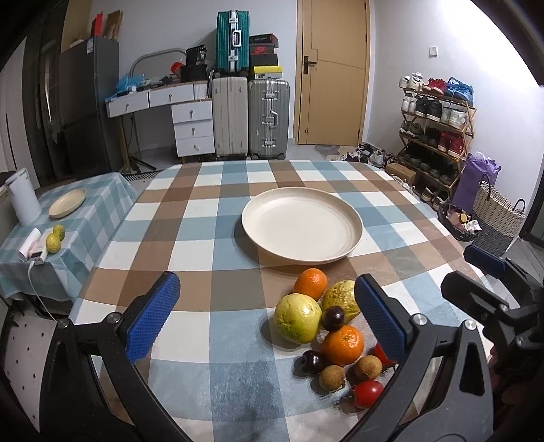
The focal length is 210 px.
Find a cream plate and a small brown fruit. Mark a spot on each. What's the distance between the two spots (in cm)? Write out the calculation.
Cream plate: pixel (301, 224), depth ≈ 35.4 cm
Small brown fruit: pixel (369, 367), depth ≈ 13.7 cm
Offset across the image ≈ 12.9 cm
Depth offset = 35.4 − 13.7 = 21.7 cm
Total distance = √(offset across the image² + depth offset²) = √(12.9² + 21.7²) = 25.2 cm
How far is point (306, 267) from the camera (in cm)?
28.1
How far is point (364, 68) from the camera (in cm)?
192.7
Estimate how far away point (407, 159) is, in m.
1.487
